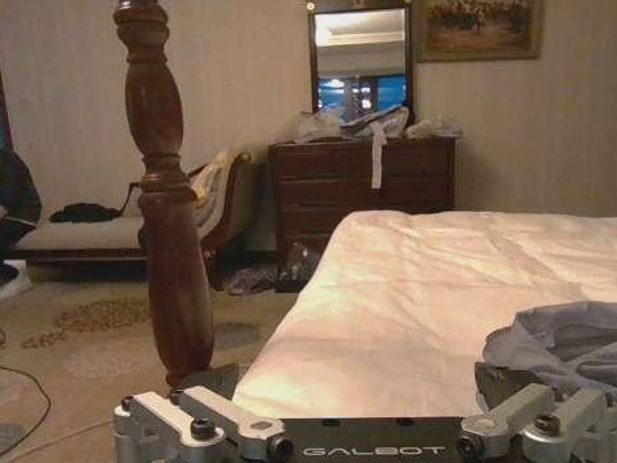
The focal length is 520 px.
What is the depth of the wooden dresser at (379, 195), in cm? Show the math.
Physical size ≈ 115.8 cm
Edge pixels: (274, 204), (453, 189)
Apparent size = √((453 - 274)² + (204 - 189)²) = 180 px
Distance = focal length · physical size / apparent size = 520 · 115.8 / 180 = 334.5 cm
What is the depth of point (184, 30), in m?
3.724
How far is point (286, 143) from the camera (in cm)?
334.5
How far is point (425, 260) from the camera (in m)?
1.183
